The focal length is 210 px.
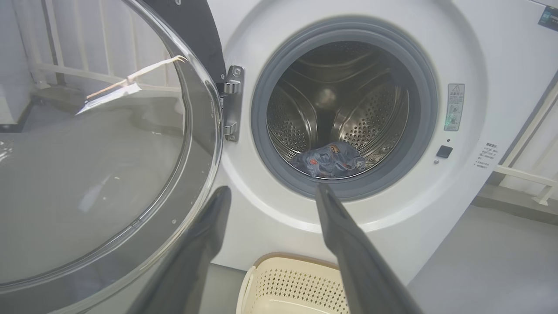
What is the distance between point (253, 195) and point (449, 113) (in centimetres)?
38.7

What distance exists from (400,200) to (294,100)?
0.387m

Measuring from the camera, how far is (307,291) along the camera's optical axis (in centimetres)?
51.0

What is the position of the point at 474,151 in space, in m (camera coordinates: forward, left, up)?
(0.345, -0.328, 0.001)

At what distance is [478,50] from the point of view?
0.941ft

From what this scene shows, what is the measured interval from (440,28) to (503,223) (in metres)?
1.231

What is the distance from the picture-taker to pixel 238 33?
0.313 m

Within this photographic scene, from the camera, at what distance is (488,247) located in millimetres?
824

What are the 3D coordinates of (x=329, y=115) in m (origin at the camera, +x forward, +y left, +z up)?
(0.649, -0.155, 0.113)

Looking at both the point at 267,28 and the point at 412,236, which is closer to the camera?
the point at 267,28

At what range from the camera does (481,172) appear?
359mm

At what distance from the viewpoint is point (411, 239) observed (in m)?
0.436

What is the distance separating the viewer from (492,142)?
0.335 m

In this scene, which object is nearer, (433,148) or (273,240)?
(433,148)

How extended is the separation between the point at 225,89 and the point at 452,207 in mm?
466

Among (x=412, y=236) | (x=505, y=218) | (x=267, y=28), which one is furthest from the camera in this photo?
(x=505, y=218)

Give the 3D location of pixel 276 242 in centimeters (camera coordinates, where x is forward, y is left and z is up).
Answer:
(48.9, 0.7, -20.9)

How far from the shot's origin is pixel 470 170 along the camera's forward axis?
1.178 ft

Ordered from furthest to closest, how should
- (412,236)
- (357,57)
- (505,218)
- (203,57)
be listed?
(505,218), (357,57), (412,236), (203,57)

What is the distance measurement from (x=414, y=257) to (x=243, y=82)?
50.8 cm

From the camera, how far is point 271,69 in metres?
0.340

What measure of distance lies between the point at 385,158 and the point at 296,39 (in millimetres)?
288

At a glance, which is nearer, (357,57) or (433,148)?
(433,148)
